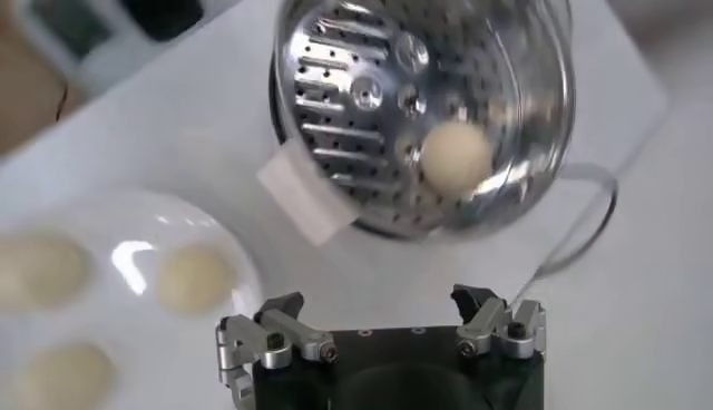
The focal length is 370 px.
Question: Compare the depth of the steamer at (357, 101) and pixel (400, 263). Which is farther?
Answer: pixel (400, 263)

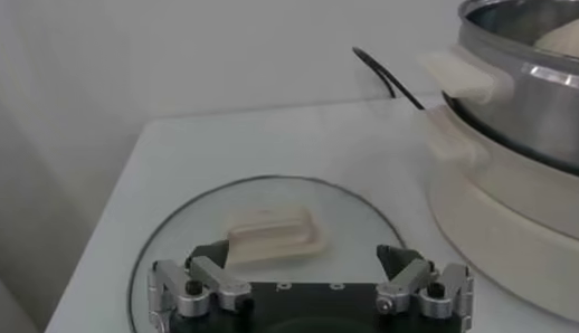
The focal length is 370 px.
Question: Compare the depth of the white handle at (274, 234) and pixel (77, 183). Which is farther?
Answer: pixel (77, 183)

